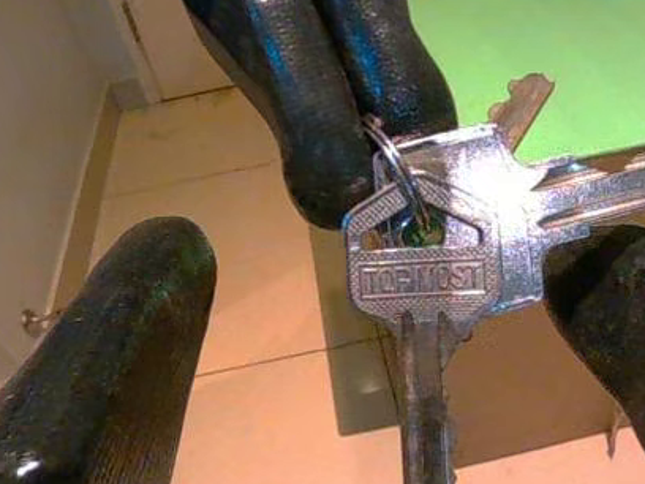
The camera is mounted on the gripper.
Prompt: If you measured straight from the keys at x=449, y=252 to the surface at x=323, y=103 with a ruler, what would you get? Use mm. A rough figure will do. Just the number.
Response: 31

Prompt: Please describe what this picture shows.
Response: Black gripper fingers hold a ring of metal keys above a tiled floor, with a bright green surface at the upper right.

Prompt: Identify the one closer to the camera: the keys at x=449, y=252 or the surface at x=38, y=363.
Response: surface at x=38, y=363

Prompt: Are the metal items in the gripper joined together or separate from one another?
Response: They are joined together on a metal ring.

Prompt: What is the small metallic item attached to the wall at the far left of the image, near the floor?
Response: It appears to be a small metal fitting with a rounded end, resembling a doorstop.

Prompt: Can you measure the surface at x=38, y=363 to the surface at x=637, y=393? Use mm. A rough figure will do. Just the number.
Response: 72

